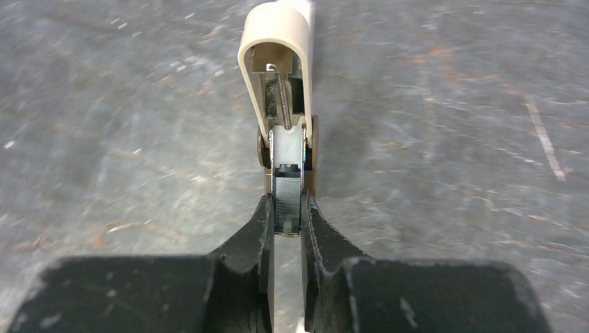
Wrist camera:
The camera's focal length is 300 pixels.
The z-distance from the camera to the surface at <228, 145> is 23.4cm.
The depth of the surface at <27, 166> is 23.8cm.
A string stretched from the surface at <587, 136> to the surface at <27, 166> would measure 43.7cm.
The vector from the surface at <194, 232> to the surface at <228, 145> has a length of 7.2cm.
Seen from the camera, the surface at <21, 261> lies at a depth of 23.5cm.
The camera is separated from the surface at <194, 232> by 23.2cm.
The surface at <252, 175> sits 23.3cm from the camera.
